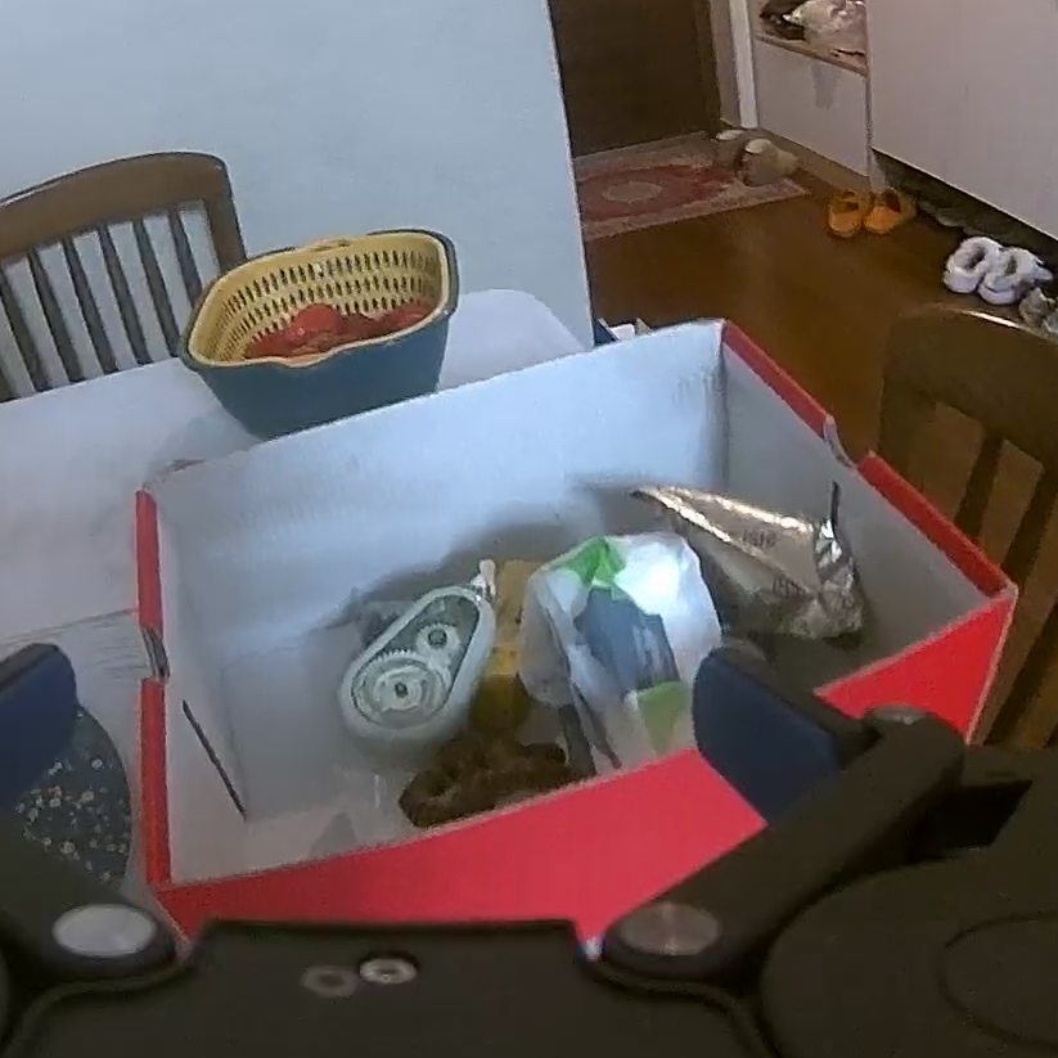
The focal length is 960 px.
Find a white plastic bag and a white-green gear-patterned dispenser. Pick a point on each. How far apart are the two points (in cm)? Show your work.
White plastic bag: at (622, 622), depth ~ 32.0 cm
White-green gear-patterned dispenser: at (417, 679), depth ~ 38.2 cm
Gap in the image plane ~ 7.8 cm
Depth gap = 38.2 - 32.0 = 6.2 cm
Distance = sqrt(gap in the image plane**2 + depth gap**2) = sqrt(7.8**2 + 6.2**2) = 10.0 cm
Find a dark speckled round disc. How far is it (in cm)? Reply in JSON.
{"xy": [76, 791], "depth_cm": 41.1}
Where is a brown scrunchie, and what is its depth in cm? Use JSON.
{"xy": [484, 771], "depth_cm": 33.7}
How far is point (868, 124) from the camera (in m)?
2.404
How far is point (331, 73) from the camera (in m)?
1.334
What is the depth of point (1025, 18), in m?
1.629
